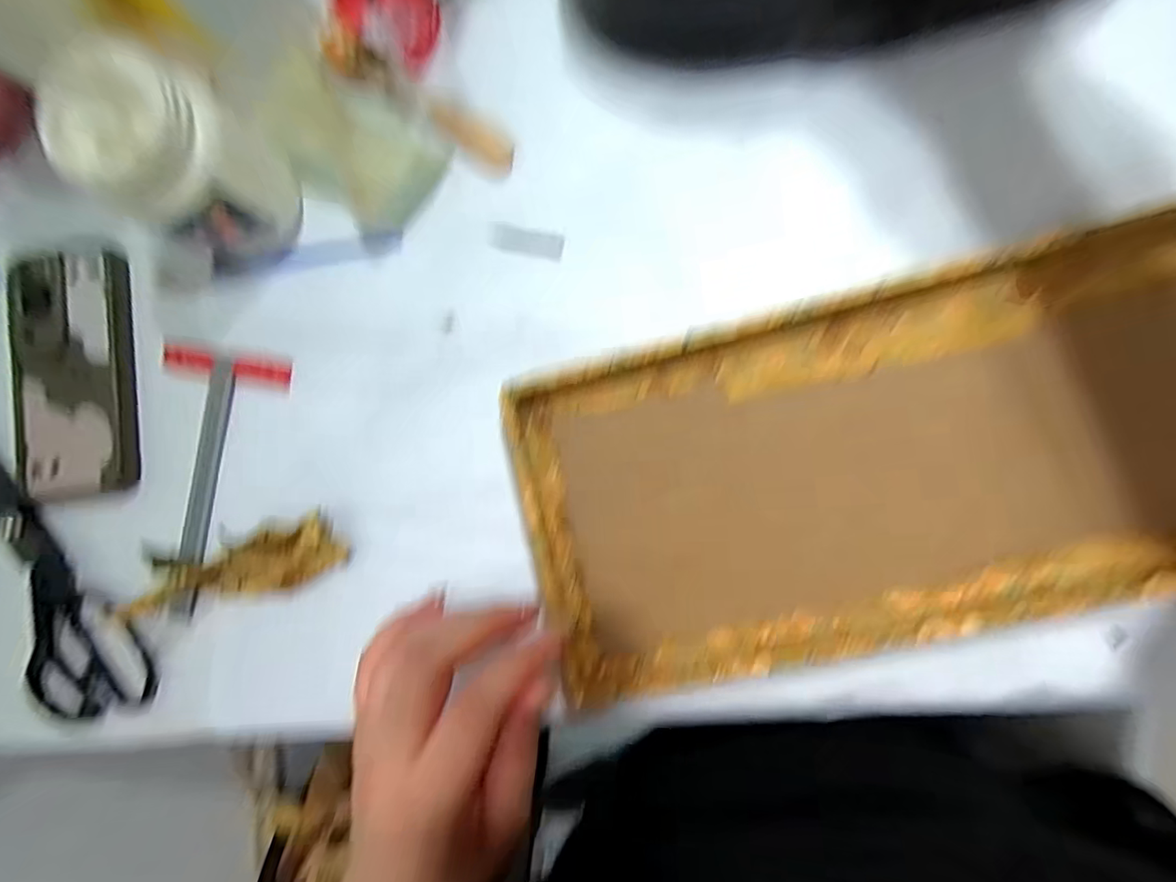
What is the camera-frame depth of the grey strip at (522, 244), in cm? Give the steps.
Edges: (489, 234), (563, 249)
True size parallel to the image plane ~ 4.4 cm
Size in the image = sqrt((563 - 489)**2 + (249 - 234)**2) = 76 px
Focal length ~ 520 px
Distance = focal length * true size / size in the image = 520 * 4.4 / 76 = 30.1 cm
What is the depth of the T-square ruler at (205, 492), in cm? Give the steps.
Edges: (191, 344), (191, 615)
True size parallel to the image plane ~ 17.0 cm
Size in the image = 615 - 344 = 271 px
Distance = focal length * true size / size in the image = 520 * 17.0 / 271 = 32.6 cm
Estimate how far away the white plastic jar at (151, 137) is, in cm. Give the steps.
Edges: (40, 70), (301, 227)
True size parallel to the image plane ~ 16.7 cm
Size in the image = sqrt((301 - 40)**2 + (227 - 70)**2) = 305 px
Distance = focal length * true size / size in the image = 520 * 16.7 / 305 = 28.5 cm
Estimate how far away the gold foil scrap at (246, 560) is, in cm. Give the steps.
Edges: (115, 609), (349, 545)
True size parallel to the image plane ~ 14.5 cm
Size in the image = sqrt((349 - 115)**2 + (609 - 545)**2) = 243 px
Distance = focal length * true size / size in the image = 520 * 14.5 / 243 = 31.0 cm
